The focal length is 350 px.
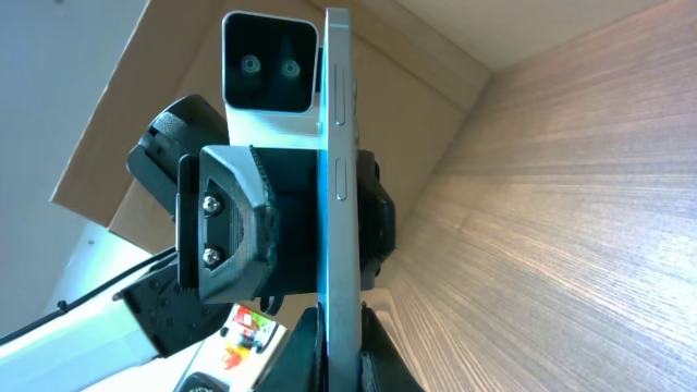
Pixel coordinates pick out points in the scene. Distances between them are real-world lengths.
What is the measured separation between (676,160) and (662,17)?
0.741ft

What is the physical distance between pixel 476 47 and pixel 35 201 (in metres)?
2.48

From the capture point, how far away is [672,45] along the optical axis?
38.9cm

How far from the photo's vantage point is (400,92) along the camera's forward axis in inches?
32.04

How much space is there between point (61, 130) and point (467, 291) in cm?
242.7

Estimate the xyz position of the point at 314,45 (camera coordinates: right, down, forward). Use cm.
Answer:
(-1.5, -7.2, 17.0)

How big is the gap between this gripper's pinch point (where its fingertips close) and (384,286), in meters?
0.67

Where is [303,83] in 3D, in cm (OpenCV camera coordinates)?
(-2.1, -5.5, 17.4)

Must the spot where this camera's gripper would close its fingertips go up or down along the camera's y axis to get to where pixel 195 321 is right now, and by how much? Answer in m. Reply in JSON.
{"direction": "down", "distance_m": 0.050}

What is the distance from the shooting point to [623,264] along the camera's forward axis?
31.2cm

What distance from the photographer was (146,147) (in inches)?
9.11

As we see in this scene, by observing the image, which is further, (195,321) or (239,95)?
(195,321)

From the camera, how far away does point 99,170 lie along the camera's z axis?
0.69m

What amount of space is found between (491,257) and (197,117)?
1.349ft

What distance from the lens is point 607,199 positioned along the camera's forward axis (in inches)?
14.25

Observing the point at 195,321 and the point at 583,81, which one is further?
the point at 583,81

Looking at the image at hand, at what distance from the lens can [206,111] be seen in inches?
9.35

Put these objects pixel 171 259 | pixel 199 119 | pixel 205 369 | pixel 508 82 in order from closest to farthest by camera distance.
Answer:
pixel 199 119
pixel 171 259
pixel 508 82
pixel 205 369

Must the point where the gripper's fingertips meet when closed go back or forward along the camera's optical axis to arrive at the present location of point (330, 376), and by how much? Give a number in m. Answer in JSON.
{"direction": "back", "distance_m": 0.026}

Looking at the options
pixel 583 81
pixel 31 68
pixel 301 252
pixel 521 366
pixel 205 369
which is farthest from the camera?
pixel 205 369

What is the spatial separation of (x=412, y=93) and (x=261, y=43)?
2.287 ft

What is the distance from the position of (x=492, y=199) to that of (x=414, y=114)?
34.0cm

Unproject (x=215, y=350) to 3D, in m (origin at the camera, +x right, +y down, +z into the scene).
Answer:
(-0.844, 1.006, 2.278)

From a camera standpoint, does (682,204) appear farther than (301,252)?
Yes

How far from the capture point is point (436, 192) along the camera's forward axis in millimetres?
760

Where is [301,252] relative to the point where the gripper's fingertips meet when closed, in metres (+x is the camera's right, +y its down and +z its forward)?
(-0.020, -0.008, 0.071)

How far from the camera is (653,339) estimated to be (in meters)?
0.26
